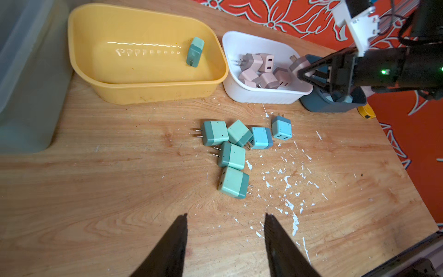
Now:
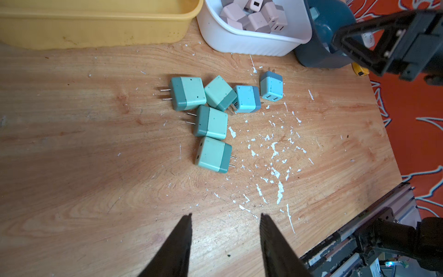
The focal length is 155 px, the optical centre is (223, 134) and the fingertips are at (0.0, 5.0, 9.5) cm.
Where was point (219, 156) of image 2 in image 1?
[238, 183]
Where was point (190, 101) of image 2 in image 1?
[216, 138]
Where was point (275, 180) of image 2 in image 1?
[289, 212]
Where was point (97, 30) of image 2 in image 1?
[161, 92]
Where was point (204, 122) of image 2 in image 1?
[227, 154]
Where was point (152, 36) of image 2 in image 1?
[192, 94]
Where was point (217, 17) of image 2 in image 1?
[237, 80]
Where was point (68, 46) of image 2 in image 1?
[140, 101]
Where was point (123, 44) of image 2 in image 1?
[173, 99]
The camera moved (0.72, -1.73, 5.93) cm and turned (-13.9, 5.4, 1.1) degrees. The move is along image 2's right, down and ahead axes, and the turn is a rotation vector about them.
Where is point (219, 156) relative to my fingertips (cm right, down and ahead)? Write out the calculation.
In image 1: (238, 183)
Lens distortion: small, but non-square pixels can throw off triangulation
Depth ~ 22.2 cm
Right of the camera ~ -0.6 cm
Down from the camera ~ 2.9 cm
Offset = (right, down, depth) - fingertips = (-0.6, 2.9, 22.2) - (0.0, 5.0, 9.5) = (-0.6, -2.1, 12.7) cm
Is that point where the fingertips would close? no
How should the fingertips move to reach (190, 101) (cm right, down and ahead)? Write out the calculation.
In image 1: (216, 138)
Lens distortion: small, but non-square pixels can throw off triangulation
Depth ~ 21.8 cm
Right of the camera ~ -4.6 cm
Down from the camera ~ -4.3 cm
Offset = (right, down, depth) - fingertips = (-4.6, -4.3, 21.8) - (0.0, 5.0, 9.5) = (-4.6, -9.3, 12.3) cm
Is that point where the fingertips would close? no
